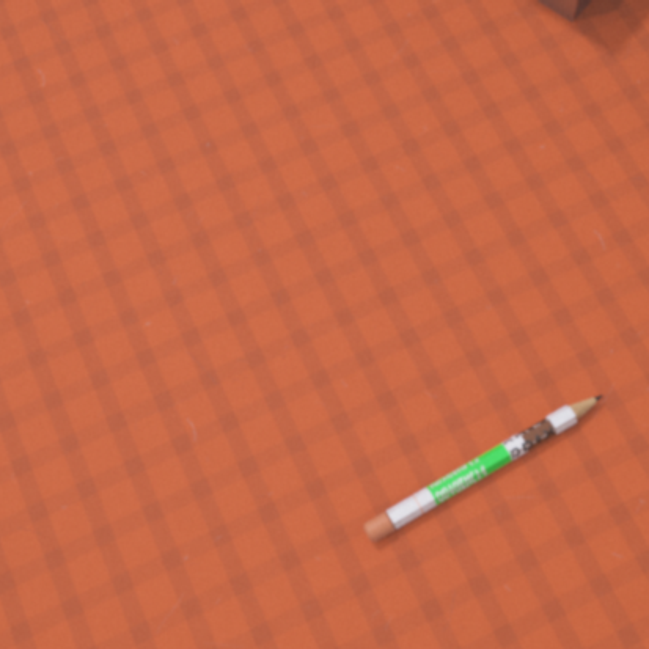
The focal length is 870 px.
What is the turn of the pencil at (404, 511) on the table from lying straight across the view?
29°
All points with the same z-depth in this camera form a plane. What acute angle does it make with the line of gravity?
68°
